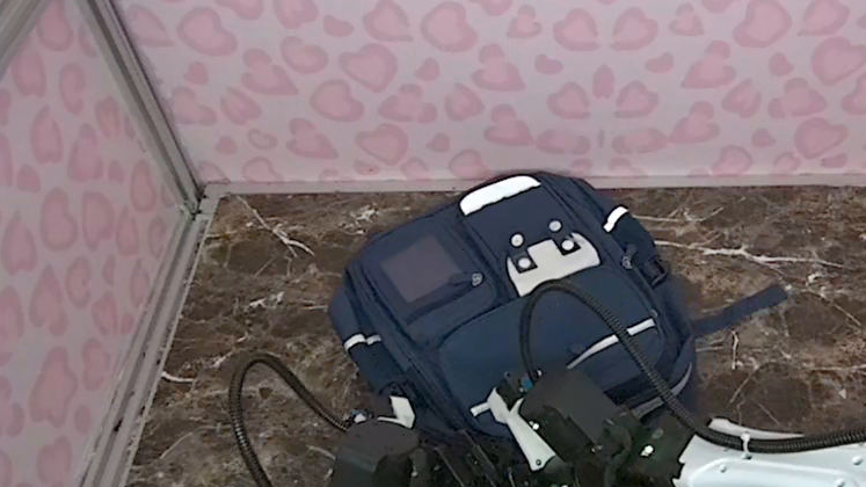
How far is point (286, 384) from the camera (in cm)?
78.4
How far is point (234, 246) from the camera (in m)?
1.173
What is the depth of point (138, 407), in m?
1.035
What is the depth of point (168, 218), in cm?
123.3
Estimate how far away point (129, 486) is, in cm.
95.1
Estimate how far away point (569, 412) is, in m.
0.699
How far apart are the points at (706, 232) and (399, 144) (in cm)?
44.4
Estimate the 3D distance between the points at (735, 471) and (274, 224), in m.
0.812
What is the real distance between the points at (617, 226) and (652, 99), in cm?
18.3
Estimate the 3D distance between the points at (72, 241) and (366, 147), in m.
0.389
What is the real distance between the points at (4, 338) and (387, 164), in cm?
53.0
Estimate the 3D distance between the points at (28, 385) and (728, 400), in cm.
76.9
